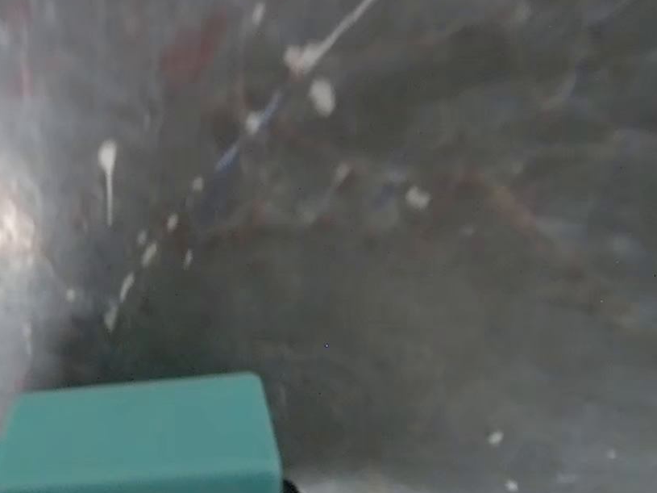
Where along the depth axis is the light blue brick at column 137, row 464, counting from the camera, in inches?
2.9 in.
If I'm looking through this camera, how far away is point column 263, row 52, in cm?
7.5 cm.
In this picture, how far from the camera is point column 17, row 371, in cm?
8.7 cm.
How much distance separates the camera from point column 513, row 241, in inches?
3.8 in.
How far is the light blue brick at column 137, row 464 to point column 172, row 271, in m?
0.027 m.
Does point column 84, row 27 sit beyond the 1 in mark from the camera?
Yes.
